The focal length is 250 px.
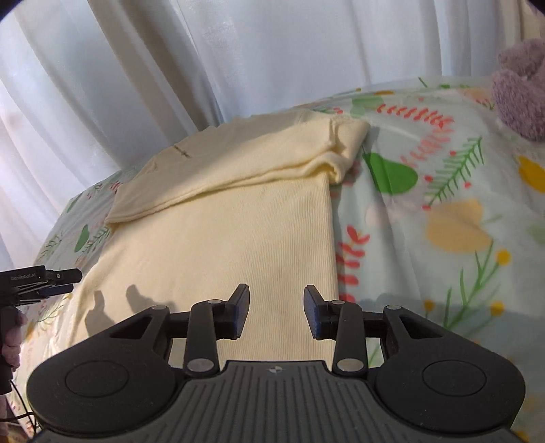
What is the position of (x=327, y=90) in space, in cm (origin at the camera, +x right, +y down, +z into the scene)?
(11.3, -30.4, 48.5)

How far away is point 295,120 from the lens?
398 millimetres

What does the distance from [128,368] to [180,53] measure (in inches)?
21.96

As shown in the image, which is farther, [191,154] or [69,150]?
[69,150]

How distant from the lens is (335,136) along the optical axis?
1.019 ft

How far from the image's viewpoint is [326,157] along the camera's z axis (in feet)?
0.916

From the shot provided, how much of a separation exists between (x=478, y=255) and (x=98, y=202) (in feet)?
2.305

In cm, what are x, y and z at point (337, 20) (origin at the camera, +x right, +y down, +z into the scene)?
(11.7, -39.8, 35.1)

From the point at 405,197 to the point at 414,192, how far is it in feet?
0.044

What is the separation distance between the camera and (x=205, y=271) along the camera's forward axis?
262 mm

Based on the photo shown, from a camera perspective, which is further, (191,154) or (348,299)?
(191,154)

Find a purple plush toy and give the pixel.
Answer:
(521, 89)

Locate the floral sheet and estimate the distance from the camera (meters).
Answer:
(443, 222), 0.204 meters

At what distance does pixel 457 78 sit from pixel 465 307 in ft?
1.581

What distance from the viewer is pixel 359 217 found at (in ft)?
0.801

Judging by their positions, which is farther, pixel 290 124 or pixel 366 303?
pixel 290 124

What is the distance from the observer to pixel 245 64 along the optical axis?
0.436 metres

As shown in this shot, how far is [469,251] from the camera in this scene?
17.2cm

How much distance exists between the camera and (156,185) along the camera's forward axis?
41.9cm
